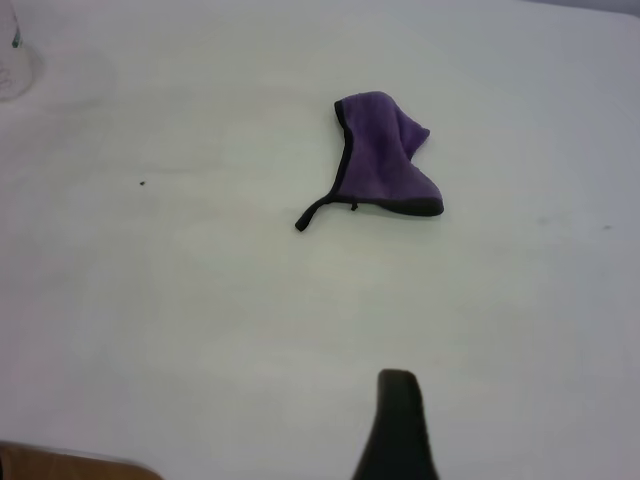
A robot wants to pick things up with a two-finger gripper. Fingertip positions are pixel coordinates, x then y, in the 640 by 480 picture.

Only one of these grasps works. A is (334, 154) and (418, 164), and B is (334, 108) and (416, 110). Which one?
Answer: A

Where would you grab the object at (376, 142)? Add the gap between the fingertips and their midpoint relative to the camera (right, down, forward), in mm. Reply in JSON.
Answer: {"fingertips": [[331, 156], [422, 158]], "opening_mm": 88, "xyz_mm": [60, -84, 584]}

